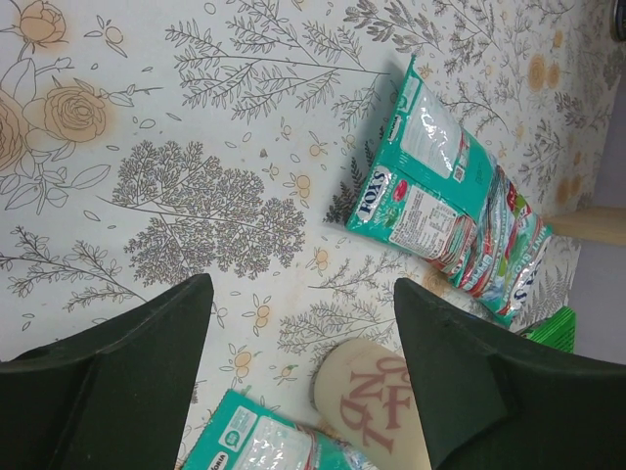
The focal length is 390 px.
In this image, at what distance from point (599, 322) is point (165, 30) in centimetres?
73.8

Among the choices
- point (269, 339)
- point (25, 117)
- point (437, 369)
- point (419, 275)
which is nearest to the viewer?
point (437, 369)

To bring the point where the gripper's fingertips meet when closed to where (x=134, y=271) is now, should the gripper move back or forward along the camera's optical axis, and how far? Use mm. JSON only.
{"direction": "forward", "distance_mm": 68}

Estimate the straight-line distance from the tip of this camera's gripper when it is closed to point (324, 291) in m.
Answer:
0.16

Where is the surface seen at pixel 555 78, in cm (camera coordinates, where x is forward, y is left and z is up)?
(44.7, -29.5, 18.8)

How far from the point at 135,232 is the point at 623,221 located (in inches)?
22.57

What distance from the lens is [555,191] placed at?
505 mm

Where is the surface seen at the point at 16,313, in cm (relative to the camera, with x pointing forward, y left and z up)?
(18.8, 14.4, -3.7)

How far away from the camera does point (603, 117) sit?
0.55 m

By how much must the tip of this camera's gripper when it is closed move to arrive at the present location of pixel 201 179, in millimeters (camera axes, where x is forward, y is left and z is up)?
(80, 60, 53)

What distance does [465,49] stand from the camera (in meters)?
0.34

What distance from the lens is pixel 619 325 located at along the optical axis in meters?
0.60

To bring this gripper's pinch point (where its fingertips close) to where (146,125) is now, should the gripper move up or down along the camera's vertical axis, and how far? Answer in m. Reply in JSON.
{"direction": "up", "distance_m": 0.079}

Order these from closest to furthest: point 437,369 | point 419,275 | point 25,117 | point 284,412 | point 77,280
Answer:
point 437,369 < point 25,117 < point 77,280 < point 284,412 < point 419,275

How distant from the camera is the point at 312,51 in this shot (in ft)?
0.84

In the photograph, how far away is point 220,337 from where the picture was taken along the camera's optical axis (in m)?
0.26

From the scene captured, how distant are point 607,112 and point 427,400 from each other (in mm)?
645

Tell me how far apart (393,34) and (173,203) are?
0.21m

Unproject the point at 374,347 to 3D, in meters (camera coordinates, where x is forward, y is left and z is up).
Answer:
(0.314, -0.056, -0.089)

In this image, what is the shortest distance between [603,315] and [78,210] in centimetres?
74.4

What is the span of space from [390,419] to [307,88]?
22.7 cm

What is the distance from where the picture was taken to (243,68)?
0.23 metres

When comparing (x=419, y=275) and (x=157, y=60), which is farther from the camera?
(x=419, y=275)

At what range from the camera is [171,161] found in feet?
0.71

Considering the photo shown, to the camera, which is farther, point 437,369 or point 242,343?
point 242,343

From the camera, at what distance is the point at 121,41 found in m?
0.19

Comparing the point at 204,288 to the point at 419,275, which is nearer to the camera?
the point at 204,288
